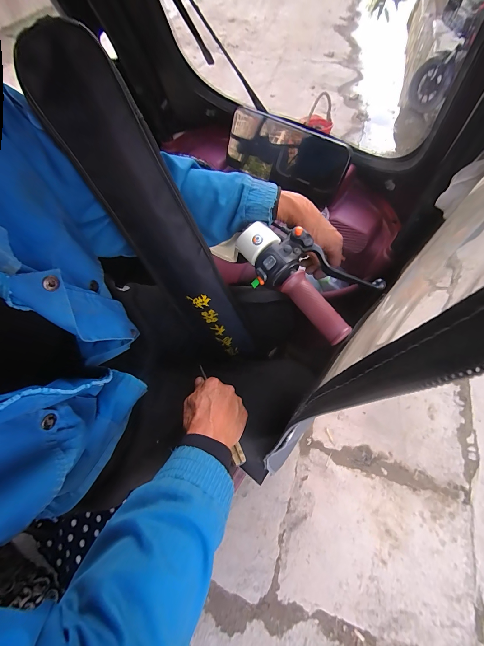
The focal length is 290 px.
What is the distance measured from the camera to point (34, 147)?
28.7cm

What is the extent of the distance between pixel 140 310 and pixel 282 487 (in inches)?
35.63

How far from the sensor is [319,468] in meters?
1.114

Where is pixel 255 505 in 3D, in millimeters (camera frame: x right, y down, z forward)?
(48, 661, 1043)

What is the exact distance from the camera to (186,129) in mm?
752

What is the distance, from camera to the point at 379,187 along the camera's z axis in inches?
24.15

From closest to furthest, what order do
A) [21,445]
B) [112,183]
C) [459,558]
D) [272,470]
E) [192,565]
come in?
[21,445], [192,565], [112,183], [272,470], [459,558]

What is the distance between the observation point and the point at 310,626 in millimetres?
897

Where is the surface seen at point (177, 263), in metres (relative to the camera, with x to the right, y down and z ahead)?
(-0.092, -0.085, 0.410)

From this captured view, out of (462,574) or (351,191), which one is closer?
(351,191)

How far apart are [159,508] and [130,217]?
1.105 ft

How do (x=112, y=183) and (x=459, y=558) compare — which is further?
(x=459, y=558)

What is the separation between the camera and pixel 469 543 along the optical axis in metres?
1.007

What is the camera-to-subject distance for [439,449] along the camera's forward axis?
1.149 m

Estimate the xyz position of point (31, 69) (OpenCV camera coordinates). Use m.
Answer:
(-0.190, -0.228, 0.259)

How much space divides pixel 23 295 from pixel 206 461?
25.5 centimetres

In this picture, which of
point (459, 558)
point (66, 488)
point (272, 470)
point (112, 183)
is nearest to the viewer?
point (112, 183)

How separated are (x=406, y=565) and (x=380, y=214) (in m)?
1.140

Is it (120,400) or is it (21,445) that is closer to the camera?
(21,445)

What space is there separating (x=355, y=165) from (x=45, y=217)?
61.1cm

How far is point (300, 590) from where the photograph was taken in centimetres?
93.5

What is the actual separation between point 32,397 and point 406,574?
1291mm

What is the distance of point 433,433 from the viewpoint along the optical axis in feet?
3.895
